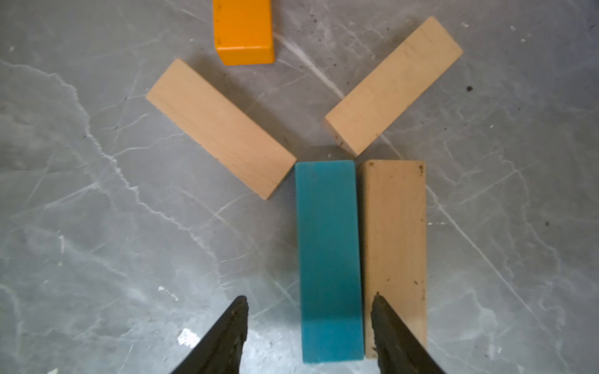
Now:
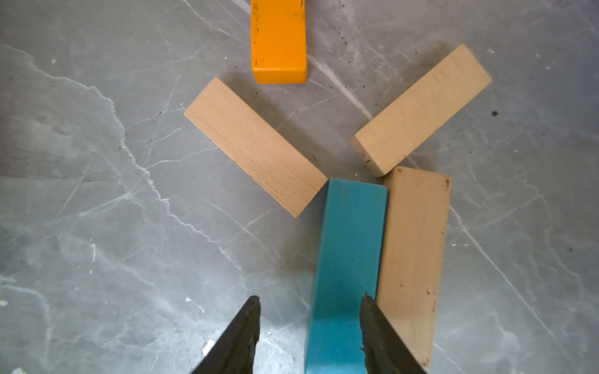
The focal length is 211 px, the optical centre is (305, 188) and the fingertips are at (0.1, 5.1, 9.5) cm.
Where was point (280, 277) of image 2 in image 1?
[254, 262]
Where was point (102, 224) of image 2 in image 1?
[70, 215]
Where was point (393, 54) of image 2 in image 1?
[364, 31]
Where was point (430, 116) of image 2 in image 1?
[401, 92]
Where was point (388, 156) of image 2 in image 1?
[360, 137]
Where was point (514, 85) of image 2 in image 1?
[489, 59]
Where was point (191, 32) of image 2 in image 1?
[154, 14]
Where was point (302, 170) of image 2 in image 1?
[270, 151]
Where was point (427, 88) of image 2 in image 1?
[397, 64]
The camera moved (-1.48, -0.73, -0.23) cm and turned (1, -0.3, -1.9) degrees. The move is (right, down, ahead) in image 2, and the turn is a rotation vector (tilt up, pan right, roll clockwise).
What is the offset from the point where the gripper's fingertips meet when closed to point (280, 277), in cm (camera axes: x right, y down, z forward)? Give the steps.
In image 1: (254, 262)
Lens distortion: small
With the camera's turn undone = (254, 262) rotated by (-1, 0.3, 1.9) degrees = (252, 264)
Disparity in x = 252 - 280 = -28 px
Pixels from centre = 252 - 305 = -53 px
Depth = (focal length * move right - pixels from centre * move ahead) / disparity = (211 * (-1.48) - (-53) * (-0.23)) / (-28) = (-312.28 - 12.19) / (-28) = -324.47 / (-28) = 11.6 cm
Right of the camera ~ -1.4 cm
Down from the camera ~ 4.6 cm
Offset = (right, down, depth) - fingertips = (-1.4, 4.6, 11.6) - (0.1, 5.1, 9.5) = (-1.5, -0.5, 2.1) cm
Between the fingers? no
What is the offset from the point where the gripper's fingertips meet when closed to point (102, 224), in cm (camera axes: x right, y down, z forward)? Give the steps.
In image 1: (70, 215)
Lens distortion: small
With the camera's turn undone = (70, 215) rotated by (-1, 0.3, 1.9) degrees = (71, 211)
Disparity in x = 71 - 102 = -31 px
Pixels from centre = 71 - 305 = -234 px
Depth = (focal length * move right - pixels from centre * move ahead) / disparity = (211 * (-1.48) - (-234) * (-0.23)) / (-31) = (-312.28 - 53.82) / (-31) = -366.1 / (-31) = 11.8 cm
Right of the camera = (x - centre x) * depth / focal length = (102 - 305) * 11.8 / 211 = -11.4 cm
Down from the camera = (y - centre y) * depth / focal length = (224 - 188) * 11.8 / 211 = 2.0 cm
Offset = (right, down, depth) - fingertips = (-11.4, 2.0, 11.8) - (0.1, 5.1, 9.5) = (-11.5, -3.1, 2.3) cm
Between the fingers? no
